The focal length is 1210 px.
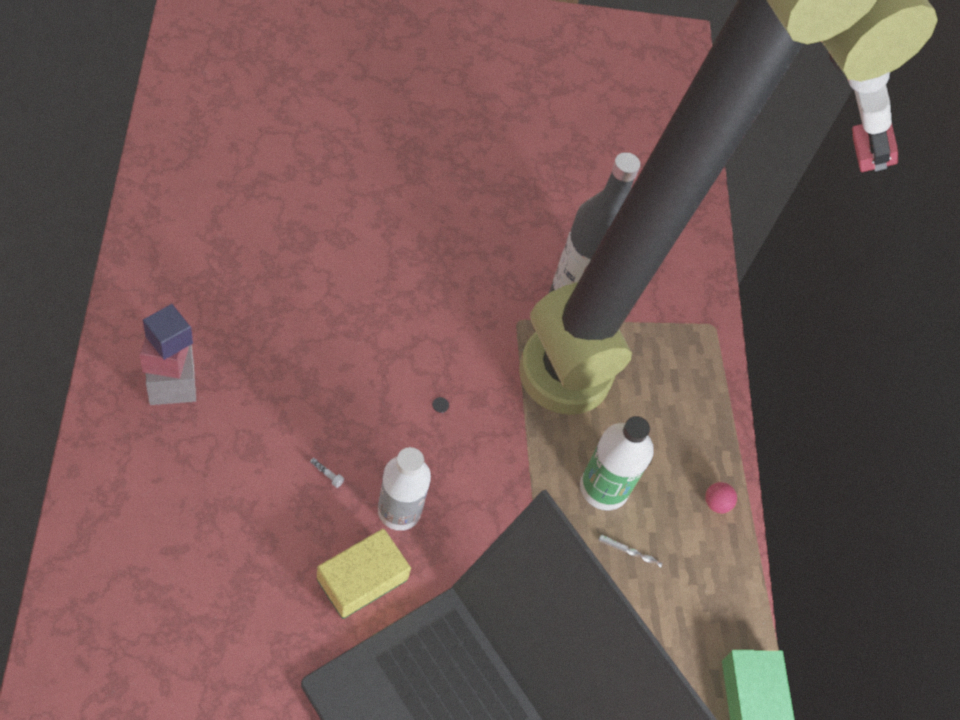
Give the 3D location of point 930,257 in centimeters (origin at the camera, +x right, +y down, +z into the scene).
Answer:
(68.2, -15.5, 182.5)

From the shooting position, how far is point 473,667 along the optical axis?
139.2cm

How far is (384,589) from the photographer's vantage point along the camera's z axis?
1416 mm

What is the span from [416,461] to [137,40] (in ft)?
6.879

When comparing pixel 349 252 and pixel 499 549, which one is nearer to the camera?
pixel 499 549

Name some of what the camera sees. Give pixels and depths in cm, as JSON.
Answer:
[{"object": "bolt", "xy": [328, 473], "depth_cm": 149.2}]

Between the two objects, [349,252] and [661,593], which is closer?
[661,593]

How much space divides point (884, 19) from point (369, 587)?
0.814 meters

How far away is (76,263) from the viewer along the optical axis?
2.710m

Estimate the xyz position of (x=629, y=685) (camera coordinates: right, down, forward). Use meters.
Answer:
(0.160, 0.348, 1.290)

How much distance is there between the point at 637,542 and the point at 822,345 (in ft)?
2.785

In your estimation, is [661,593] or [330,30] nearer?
[661,593]

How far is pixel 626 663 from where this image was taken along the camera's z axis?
1.289 meters

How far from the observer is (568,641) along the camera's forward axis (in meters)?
1.336

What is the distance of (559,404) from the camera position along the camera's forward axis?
157.3 centimetres

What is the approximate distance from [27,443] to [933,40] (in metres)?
1.864

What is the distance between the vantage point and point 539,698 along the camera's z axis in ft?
4.502

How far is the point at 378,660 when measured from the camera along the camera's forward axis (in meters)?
1.380
